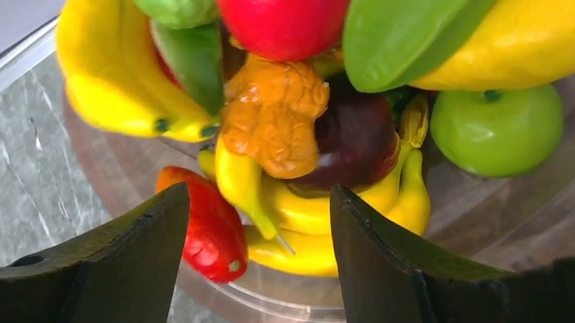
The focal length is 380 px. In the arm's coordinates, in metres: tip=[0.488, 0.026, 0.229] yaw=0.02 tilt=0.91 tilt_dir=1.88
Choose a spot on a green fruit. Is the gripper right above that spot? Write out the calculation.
Green fruit: at (493, 133)
Going straight down, the gripper lands at: (298, 179)
Gap right in the picture ≈ 0.104 m
Gap up in the picture ≈ 0.025 m
Picture right, in the arm's axes = (cos(yaw), sin(yaw)) = (cos(0.02), sin(0.02)) = (1.000, 0.020)
Picture up, in the arm's axes = (-sin(yaw), cos(yaw)) = (-0.020, 1.000)
Move = gap right × picture right + gap up × picture up = 0.104 × (1.000, 0.020) + 0.025 × (-0.020, 1.000) = (0.103, 0.027) m
New position = tip + move = (0.488, 0.026) + (0.103, 0.027) = (0.591, 0.053) m
Length of the move = √(0.103² + 0.027²) = 0.106 m
Lined up (within 0.02 m)? 0.106 ≥ 0.02, so no
